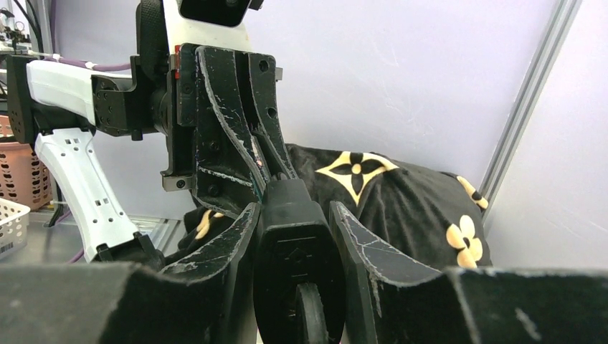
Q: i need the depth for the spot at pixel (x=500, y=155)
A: 76.3cm
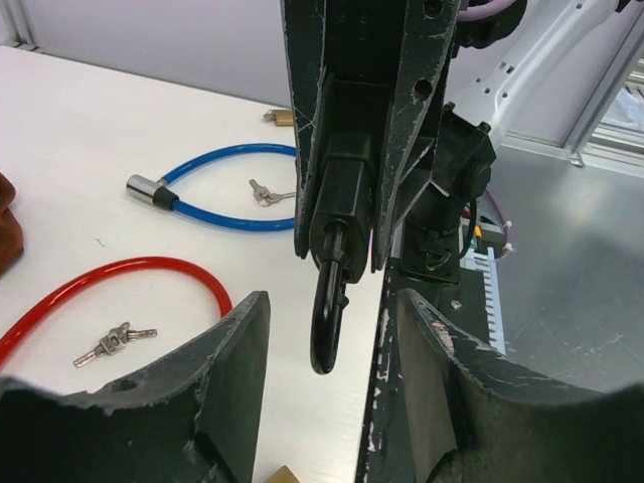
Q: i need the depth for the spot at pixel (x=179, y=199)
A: 51.4cm
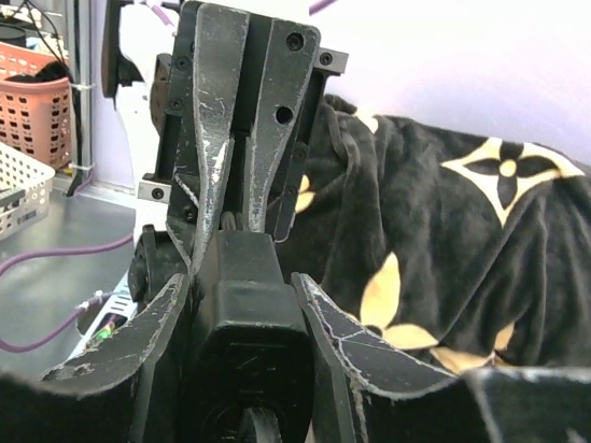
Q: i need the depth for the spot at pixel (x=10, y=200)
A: 58.0cm
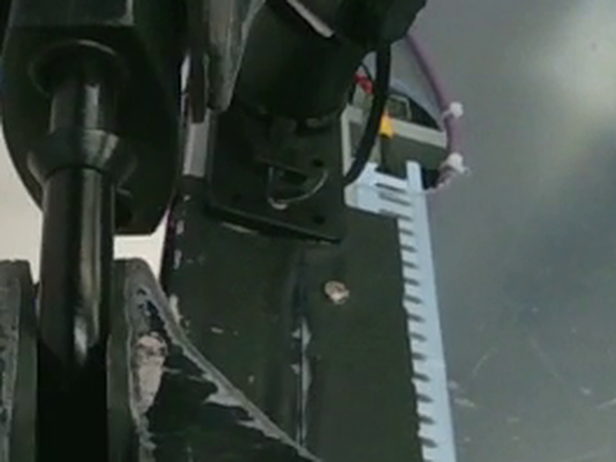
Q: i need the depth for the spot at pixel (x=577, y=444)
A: 47.7cm
